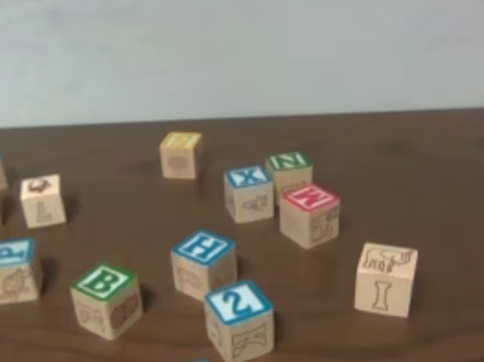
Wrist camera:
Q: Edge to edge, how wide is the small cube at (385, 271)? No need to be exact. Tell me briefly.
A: Close to 1 inch.
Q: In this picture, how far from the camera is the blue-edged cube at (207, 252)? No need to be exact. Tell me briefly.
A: The camera is 14 inches from the blue-edged cube at (207, 252).
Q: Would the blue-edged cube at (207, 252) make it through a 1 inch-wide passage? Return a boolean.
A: false
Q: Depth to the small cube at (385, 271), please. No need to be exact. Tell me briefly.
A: It's roughly 13 inches from the lens.
